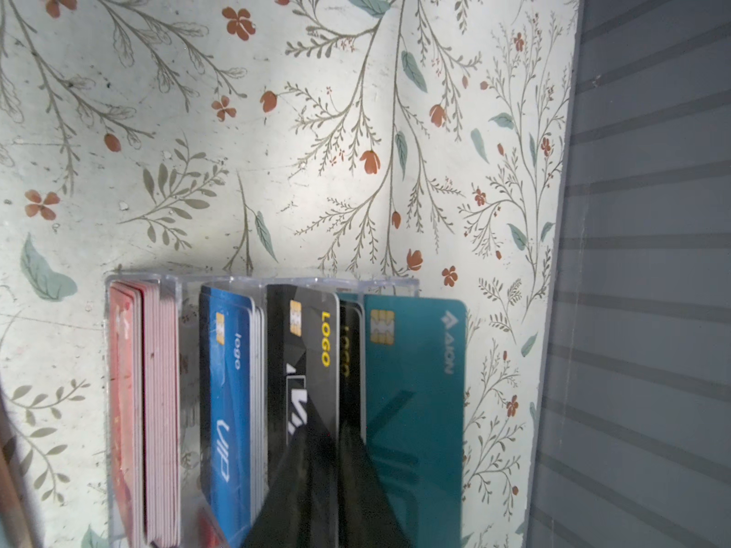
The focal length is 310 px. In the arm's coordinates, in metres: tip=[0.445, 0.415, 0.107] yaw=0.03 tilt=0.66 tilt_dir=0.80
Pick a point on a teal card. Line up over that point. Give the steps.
Teal card: pixel (413, 380)
Going straight down, the gripper lands at: (324, 442)
Gap right in the image ~ 0.031 m
Gap up in the image ~ 0.014 m
Image right, in the arm's axes = (cos(yaw), sin(yaw)) = (cos(0.03), sin(0.03)) = (1.000, 0.030)
Image up, in the arm's axes = (-sin(yaw), cos(yaw)) = (-0.030, 1.000)
Move = gap right * image right + gap up * image up = 0.031 * (1.000, 0.030) + 0.014 * (-0.030, 1.000) = (0.031, 0.015) m
Target = tip + move = (0.445, 0.415) + (0.031, 0.015) = (0.476, 0.430) m
Distance to move = sqrt(0.031**2 + 0.015**2) = 0.034 m
Lined up before moving (within 0.02 m)? 0.034 >= 0.02, so no
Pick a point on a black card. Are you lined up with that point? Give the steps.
Black card: pixel (308, 361)
Going straight down, the gripper lands at: (324, 442)
Gap right in the image ~ -0.002 m
Gap up in the image ~ 0.022 m
Image right, in the arm's axes = (cos(yaw), sin(yaw)) = (cos(0.03), sin(0.03)) = (1.000, 0.030)
Image up, in the arm's axes = (-sin(yaw), cos(yaw)) = (-0.030, 1.000)
Move = gap right * image right + gap up * image up = -0.002 * (1.000, 0.030) + 0.022 * (-0.030, 1.000) = (-0.003, 0.022) m
Target = tip + move = (0.445, 0.415) + (-0.003, 0.022) = (0.442, 0.437) m
Distance to move = sqrt((-0.003)**2 + 0.022**2) = 0.022 m
Lined up (within 0.02 m)? 0.022 >= 0.02, so no
